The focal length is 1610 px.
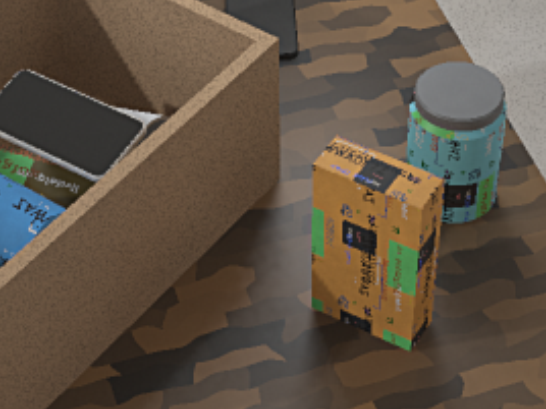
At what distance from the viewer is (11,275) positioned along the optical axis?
120.1 cm

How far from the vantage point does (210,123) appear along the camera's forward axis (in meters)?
1.351

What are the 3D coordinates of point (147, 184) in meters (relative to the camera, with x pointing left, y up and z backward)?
(0.101, 0.016, -1.307)

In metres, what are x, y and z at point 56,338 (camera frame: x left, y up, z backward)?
(0.172, -0.107, -1.292)

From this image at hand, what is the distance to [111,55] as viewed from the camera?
153.1 cm

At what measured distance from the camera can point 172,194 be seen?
53.09 inches

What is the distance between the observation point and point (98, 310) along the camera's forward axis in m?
1.330

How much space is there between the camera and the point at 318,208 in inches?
51.36

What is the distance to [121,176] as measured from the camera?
127.3 centimetres

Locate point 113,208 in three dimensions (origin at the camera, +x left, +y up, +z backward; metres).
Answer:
(0.126, -0.003, -1.278)

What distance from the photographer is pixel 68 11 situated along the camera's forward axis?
5.017 ft

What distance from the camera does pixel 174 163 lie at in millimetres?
1329
